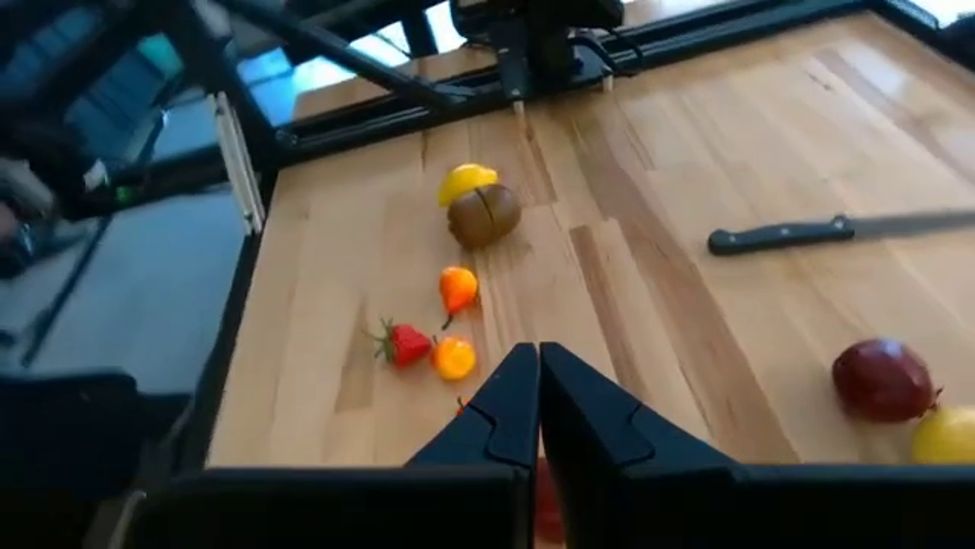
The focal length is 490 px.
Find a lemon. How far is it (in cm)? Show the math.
Pixel: (468, 176)
Edges: (439, 192), (489, 169)
Span in the image = sqrt((489 - 439)^2 + (192 - 169)^2) = 55 px
Physical span ≈ 5.1 cm
Distance = focal length * physical span / span in the image = 490 * 5.1 / 55 = 45.4 cm
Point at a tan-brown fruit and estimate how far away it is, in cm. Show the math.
Pixel: (485, 208)
Edges: (454, 234), (513, 194)
Span in the image = sqrt((513 - 454)^2 + (234 - 194)^2) = 71 px
Physical span ≈ 6.4 cm
Distance = focal length * physical span / span in the image = 490 * 6.4 / 71 = 44.2 cm
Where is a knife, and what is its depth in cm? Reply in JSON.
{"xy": [773, 237], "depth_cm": 38.5}
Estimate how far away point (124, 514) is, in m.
0.307
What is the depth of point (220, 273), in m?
0.514
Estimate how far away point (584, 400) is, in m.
0.076
